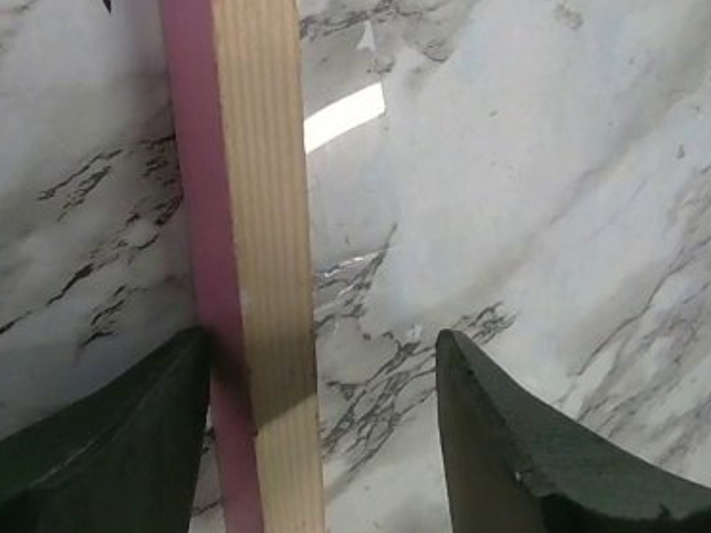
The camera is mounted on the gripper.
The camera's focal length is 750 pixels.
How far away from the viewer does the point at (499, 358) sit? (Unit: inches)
8.5 in.
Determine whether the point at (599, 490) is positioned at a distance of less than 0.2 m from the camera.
Yes.
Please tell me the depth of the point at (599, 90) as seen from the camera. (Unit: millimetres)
202 mm.
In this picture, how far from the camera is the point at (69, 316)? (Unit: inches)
5.3 in.
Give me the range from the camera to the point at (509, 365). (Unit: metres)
0.220 m.
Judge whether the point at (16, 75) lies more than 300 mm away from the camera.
No.
